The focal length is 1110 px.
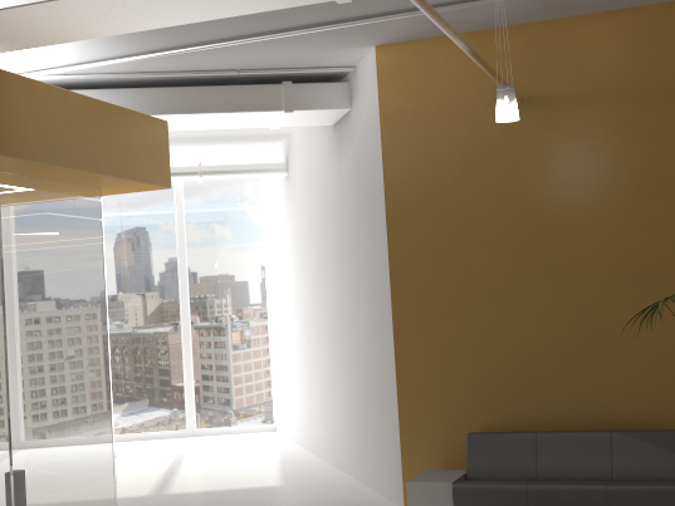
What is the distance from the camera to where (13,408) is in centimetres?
925

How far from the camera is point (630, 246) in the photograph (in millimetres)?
10197

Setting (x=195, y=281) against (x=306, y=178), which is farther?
(x=195, y=281)

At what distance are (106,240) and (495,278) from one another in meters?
9.36

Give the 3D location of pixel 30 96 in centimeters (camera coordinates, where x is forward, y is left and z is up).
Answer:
(899, 252, 129)

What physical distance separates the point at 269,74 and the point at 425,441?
13.8 ft

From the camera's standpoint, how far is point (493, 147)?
1061 cm

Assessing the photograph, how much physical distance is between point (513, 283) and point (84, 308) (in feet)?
13.2

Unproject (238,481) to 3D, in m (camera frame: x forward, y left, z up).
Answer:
(13.06, 1.17, -2.69)

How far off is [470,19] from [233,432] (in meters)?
10.1

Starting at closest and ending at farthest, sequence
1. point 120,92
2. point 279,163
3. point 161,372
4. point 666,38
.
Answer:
point 666,38 < point 120,92 < point 279,163 < point 161,372

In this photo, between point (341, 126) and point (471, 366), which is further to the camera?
point (341, 126)

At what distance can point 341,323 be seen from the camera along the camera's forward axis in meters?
13.1

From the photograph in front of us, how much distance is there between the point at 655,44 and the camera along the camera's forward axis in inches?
401

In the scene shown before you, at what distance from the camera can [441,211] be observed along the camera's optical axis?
10737mm

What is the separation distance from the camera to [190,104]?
11746 millimetres

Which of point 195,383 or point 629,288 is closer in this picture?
point 629,288

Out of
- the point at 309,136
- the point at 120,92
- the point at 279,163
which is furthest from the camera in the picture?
the point at 279,163

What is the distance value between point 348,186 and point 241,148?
192 inches

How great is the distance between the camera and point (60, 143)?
9.37 metres

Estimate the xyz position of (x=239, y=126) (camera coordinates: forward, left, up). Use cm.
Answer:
(1269, 112, 145)

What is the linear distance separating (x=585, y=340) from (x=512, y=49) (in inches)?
109

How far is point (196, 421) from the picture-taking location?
1838cm
